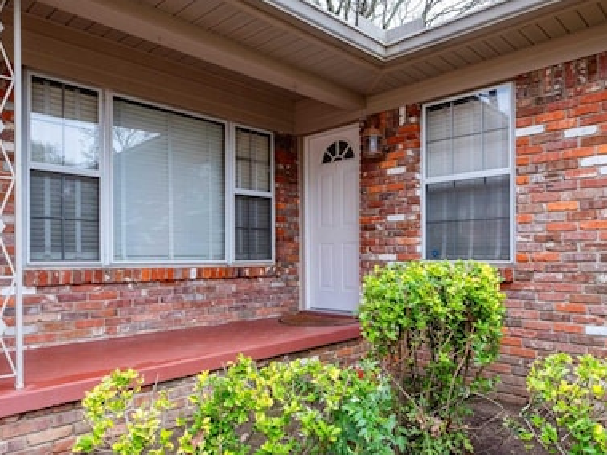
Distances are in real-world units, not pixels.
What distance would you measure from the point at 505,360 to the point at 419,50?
2.59m

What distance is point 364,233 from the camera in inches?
191

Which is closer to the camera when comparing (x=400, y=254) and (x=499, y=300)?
(x=499, y=300)

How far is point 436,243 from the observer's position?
430cm

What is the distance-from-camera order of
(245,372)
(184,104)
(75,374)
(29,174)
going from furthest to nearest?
(184,104)
(29,174)
(75,374)
(245,372)

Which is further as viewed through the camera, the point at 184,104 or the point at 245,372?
the point at 184,104

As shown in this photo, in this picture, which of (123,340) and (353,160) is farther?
(353,160)

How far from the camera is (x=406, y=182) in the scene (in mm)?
4524

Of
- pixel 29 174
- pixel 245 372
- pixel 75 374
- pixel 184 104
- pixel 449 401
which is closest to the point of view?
pixel 245 372

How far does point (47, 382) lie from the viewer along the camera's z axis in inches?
111

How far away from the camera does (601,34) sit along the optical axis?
3.31 m

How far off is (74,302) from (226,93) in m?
2.48

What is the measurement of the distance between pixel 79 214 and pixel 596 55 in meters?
4.15

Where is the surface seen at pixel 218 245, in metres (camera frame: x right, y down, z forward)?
(-0.85, 0.20, 5.01)

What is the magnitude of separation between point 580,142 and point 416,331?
205 centimetres

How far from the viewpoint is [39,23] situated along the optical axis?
391 centimetres

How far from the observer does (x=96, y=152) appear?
424 centimetres

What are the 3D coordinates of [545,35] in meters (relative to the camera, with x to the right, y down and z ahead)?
(1.79, -1.40, 3.49)

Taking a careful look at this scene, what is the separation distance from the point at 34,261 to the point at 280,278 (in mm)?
2438

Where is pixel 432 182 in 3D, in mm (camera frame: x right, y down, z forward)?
(1194, -401, 4347)

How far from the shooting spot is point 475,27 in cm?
352

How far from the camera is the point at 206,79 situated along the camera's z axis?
4936 millimetres

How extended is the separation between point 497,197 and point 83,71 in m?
3.51
